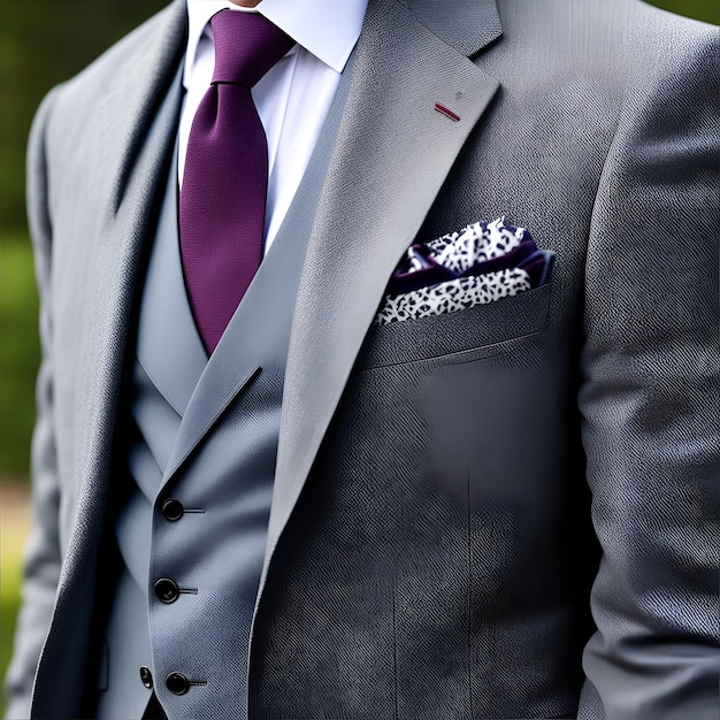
- Say the depth of the tie knot near (x=246, y=46). Use a full sentence.
- The distance from the camera to the tie knot near (x=246, y=46) comes out to 101.0 centimeters.
- What's the depth of the purple necktie near (x=228, y=174) in this frame? Use a full sentence.
- Looking through the camera, the purple necktie near (x=228, y=174) is about 99.5 centimeters away.
- Can you measure the purple necktie near (x=228, y=174) to the tie knot near (x=246, y=46)? Use a full sentence.
- The segment joining the purple necktie near (x=228, y=174) and the tie knot near (x=246, y=46) has a length of 8.0 centimeters.
- What's the depth of the patterned pocket square near (x=465, y=272) in this frame? Use a full sentence.
- The distance from the camera to the patterned pocket square near (x=465, y=272) is 91.1 centimeters.
- How far apart are the patterned pocket square near (x=465, y=272) and point (x=269, y=571) in real space, point to point? Use a full sentence.
- The direct distance between the patterned pocket square near (x=465, y=272) and point (x=269, y=571) works out to 19.3 centimeters.
- Please compute the straight-line distance between point (x=345, y=433) and point (x=385, y=70). Use a full sentence.
- Point (x=385, y=70) lies at a distance from point (x=345, y=433) of about 21.2 centimeters.
- In this picture, how far from the camera is point (x=345, y=433)? Use a full sentence.
- The estimated depth of point (x=345, y=433) from the camera is 91.7 centimeters.
